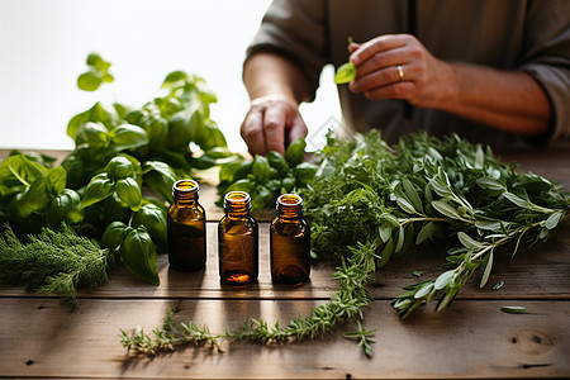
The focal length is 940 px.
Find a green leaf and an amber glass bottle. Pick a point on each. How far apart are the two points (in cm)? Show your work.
Green leaf: at (139, 255), depth ~ 75.2 cm
Amber glass bottle: at (238, 241), depth ~ 74.5 cm
Difference in the image plane ~ 8.1 cm
Depth difference = 75.2 - 74.5 = 0.7 cm
Distance = sqrt(difference in the image plane**2 + depth difference**2) = sqrt(8.1**2 + 0.7**2) = 8.1 cm
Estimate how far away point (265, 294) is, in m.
0.74
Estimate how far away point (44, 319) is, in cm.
70.7
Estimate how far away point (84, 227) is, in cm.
79.4
